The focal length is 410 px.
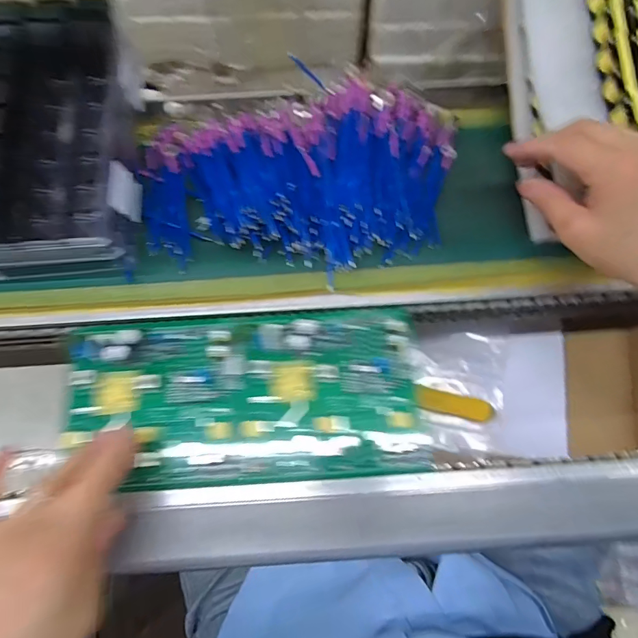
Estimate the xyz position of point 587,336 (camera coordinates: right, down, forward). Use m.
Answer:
(0.270, 0.018, 0.410)

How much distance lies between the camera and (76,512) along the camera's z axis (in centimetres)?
21.5

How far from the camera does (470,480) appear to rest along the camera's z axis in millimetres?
271

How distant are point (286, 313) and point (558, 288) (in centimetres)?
21.9

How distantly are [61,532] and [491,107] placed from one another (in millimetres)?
449

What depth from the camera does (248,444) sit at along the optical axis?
28.6cm

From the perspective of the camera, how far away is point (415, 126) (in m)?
0.359

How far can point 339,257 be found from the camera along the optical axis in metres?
0.312

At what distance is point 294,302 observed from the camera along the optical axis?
32.0 centimetres

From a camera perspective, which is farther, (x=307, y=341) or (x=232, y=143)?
(x=232, y=143)

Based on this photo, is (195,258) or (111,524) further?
(195,258)

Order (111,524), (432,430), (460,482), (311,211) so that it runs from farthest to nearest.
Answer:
1. (432,430)
2. (311,211)
3. (460,482)
4. (111,524)

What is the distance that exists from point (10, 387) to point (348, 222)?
458mm

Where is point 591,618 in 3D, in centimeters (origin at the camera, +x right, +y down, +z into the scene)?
(26.0, 28.6, 38.8)

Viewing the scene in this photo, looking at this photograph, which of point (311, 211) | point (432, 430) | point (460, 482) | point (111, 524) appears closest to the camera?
point (111, 524)

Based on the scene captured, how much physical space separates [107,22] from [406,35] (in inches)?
11.75

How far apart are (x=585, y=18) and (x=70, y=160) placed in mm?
418

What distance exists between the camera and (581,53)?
32.3 cm

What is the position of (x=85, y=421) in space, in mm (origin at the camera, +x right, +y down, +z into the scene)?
(-170, 75, 297)

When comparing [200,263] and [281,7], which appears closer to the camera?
[200,263]

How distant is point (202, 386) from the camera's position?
30.4cm

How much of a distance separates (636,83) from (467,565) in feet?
1.289

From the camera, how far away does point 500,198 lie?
1.200ft
